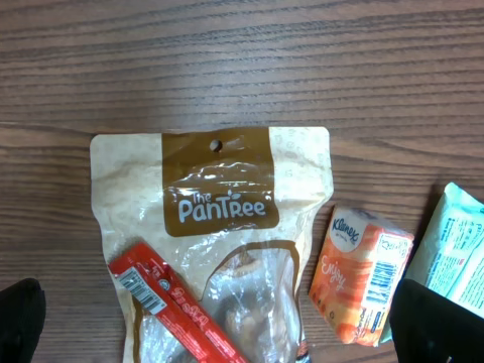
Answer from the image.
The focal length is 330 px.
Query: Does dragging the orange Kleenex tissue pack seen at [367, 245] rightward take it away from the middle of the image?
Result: Yes
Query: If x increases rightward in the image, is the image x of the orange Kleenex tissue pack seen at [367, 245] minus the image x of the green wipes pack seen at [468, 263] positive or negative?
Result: Negative
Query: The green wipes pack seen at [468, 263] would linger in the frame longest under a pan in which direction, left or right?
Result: Right
